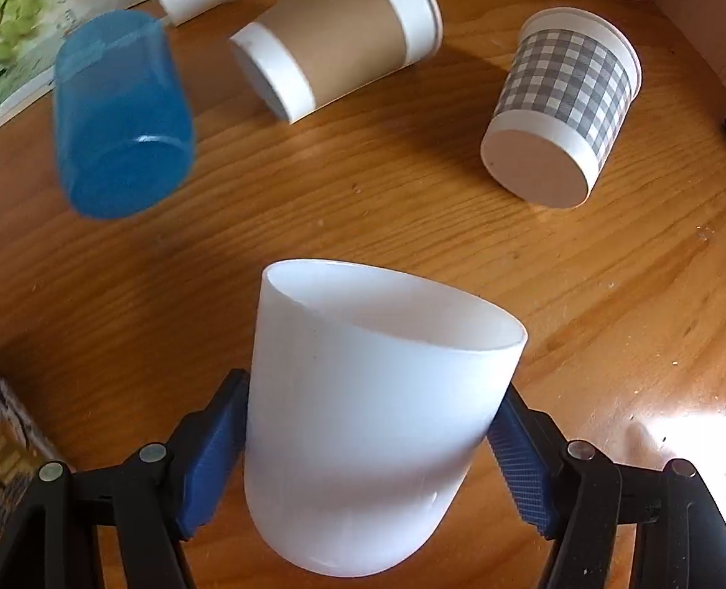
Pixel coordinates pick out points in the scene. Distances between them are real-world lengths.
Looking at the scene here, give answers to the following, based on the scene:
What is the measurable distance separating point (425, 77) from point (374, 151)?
0.062 metres

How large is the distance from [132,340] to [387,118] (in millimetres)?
163

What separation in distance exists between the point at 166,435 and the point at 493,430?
130 mm

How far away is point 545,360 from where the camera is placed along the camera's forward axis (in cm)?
15.4

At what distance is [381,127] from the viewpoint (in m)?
0.177

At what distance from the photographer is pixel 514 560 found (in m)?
0.133

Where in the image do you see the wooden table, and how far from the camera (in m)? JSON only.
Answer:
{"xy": [425, 209], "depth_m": 0.168}

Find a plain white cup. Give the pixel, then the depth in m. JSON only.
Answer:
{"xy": [375, 407], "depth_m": 0.073}

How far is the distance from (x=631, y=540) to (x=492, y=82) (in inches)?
10.67

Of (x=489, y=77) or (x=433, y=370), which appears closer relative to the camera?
(x=433, y=370)

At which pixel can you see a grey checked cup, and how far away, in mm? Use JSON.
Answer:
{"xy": [568, 103], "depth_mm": 122}

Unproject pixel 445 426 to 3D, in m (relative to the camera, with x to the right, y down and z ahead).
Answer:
(0.018, 0.029, 0.078)

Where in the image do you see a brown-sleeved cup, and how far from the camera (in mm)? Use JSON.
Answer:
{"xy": [344, 28], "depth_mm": 131}

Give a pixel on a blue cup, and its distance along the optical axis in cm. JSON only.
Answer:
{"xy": [120, 115], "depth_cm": 11.5}

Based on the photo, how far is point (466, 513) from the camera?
13.9 cm

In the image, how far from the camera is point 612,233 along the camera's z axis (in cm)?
17.0

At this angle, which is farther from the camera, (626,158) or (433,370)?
(626,158)

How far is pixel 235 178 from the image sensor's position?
0.550 ft

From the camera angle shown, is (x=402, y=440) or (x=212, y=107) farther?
(x=212, y=107)

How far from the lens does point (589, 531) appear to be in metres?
0.049

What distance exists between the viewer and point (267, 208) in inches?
6.50

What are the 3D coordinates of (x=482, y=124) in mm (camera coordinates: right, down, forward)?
(63, -89, 181)
